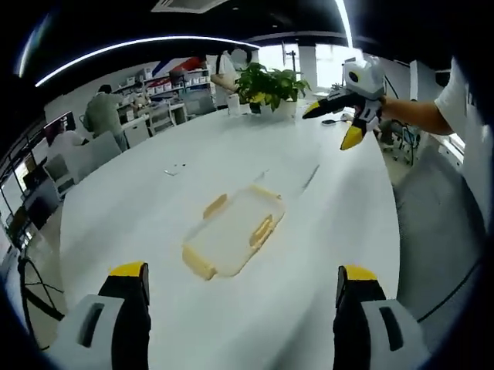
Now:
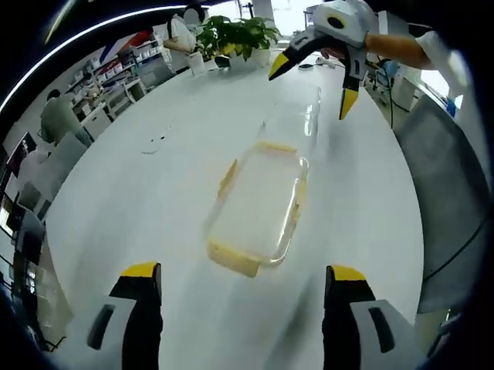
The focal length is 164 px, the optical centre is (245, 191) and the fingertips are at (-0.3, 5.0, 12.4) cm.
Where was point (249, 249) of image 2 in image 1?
[210, 259]
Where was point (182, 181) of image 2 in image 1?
[185, 201]
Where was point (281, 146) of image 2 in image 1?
[267, 191]
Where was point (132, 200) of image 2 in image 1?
[143, 205]
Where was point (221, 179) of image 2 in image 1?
[208, 205]
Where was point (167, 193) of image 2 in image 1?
[171, 207]
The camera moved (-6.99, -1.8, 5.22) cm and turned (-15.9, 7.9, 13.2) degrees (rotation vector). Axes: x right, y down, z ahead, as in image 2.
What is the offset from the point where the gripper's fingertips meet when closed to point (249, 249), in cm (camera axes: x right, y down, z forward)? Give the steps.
Match in image 1: (210, 259)
Lens distortion: small
With the camera's turn undone = (210, 259) rotated by (15.9, -7.9, -13.2) degrees = (200, 220)
Parallax in x = 200 - 249 = -49 px
Pixels from centre = 200 - 245 = -45 px
Depth = (focal length * move right - pixels from centre * move ahead) / parallax = (164 * (-6.99) - (-45) * 5.22) / (-49) = (-1146.36 - (-234.9)) / (-49) = -911.46 / (-49) = 18.6 cm
Right of the camera ≈ 0.5 cm
Down from the camera ≈ 7.0 cm
Offset = (right, down, depth) - fingertips = (0.5, 7.0, 18.6) - (-0.3, 5.0, 12.4) = (0.8, 2.0, 6.2) cm
Between the fingers? no
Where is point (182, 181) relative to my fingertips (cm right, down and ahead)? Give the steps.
Match in image 1: (185, 201)
Lens distortion: small
With the camera's turn undone = (185, 201) rotated by (15.9, -7.9, -13.2) degrees = (156, 172)
Parallax in x = 156 - 182 = -26 px
Pixels from centre = 156 - 245 = -89 px
Depth = (focal length * move right - pixels from centre * move ahead) / parallax = (164 * (-6.99) - (-89) * 5.22) / (-26) = (-1146.36 - (-464.58)) / (-26) = -681.78 / (-26) = 26.2 cm
Right of the camera ≈ -10.6 cm
Down from the camera ≈ -1.6 cm
Offset = (right, down, depth) - fingertips = (-10.6, -1.6, 26.2) - (-0.3, 5.0, 12.4) = (-10.3, -6.6, 13.8) cm
Between the fingers? no
